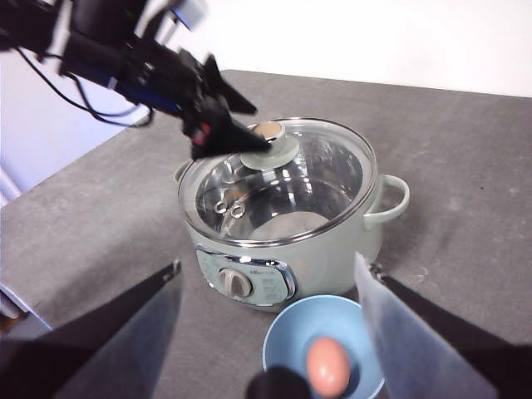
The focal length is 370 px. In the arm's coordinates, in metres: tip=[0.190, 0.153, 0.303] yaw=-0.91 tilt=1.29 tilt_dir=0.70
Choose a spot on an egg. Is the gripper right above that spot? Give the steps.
Egg: at (329, 369)
Where the gripper would land: below the picture
Offset right in the picture ≈ 0.019 m
Offset up in the picture ≈ 0.096 m
Picture right, in the arm's axes = (cos(yaw), sin(yaw)) = (cos(-0.91), sin(-0.91)) = (0.614, -0.790)
Picture up, in the arm's axes = (-sin(yaw), cos(yaw)) = (0.790, 0.614)
Move = offset right × picture right + offset up × picture up = 0.019 × (0.614, -0.790) + 0.096 × (0.790, 0.614) = (0.088, 0.044) m
Goal = tip + move = (0.190, 0.153) + (0.088, 0.044) = (0.278, 0.197) m
Length of the move = √(0.088² + 0.044²) = 0.098 m
Lined up (within 0.02 m)? 0.098 ≥ 0.02, so no
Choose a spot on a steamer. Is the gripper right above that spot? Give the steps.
Steamer: at (332, 249)
Where the gripper would land: below the picture
Offset right in the picture ≈ 0.037 m
Offset up in the picture ≈ 0.183 m
Picture right, in the arm's axes = (cos(yaw), sin(yaw)) = (cos(-0.91), sin(-0.91)) = (0.614, -0.790)
Picture up, in the arm's axes = (-sin(yaw), cos(yaw)) = (0.790, 0.614)
Move = offset right × picture right + offset up × picture up = 0.037 × (0.614, -0.790) + 0.183 × (0.790, 0.614) = (0.167, 0.083) m
Goal = tip + move = (0.190, 0.153) + (0.167, 0.083) = (0.357, 0.236) m
Length of the move = √(0.167² + 0.083²) = 0.186 m
Lined up (within 0.02 m)? 0.186 ≥ 0.02, so no
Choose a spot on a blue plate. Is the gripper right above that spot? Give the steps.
Blue plate: at (283, 331)
Where the gripper would land: below the picture
Offset right in the picture ≈ -0.024 m
Offset up in the picture ≈ 0.138 m
Picture right, in the arm's axes = (cos(yaw), sin(yaw)) = (cos(-0.91), sin(-0.91)) = (0.614, -0.790)
Picture up, in the arm's axes = (-sin(yaw), cos(yaw)) = (0.790, 0.614)
Move = offset right × picture right + offset up × picture up = -0.024 × (0.614, -0.790) + 0.138 × (0.790, 0.614) = (0.094, 0.104) m
Goal = tip + move = (0.190, 0.153) + (0.094, 0.104) = (0.284, 0.257) m
Length of the move = √(0.094² + 0.104²) = 0.140 m
Lined up (within 0.02 m)? 0.140 ≥ 0.02, so no
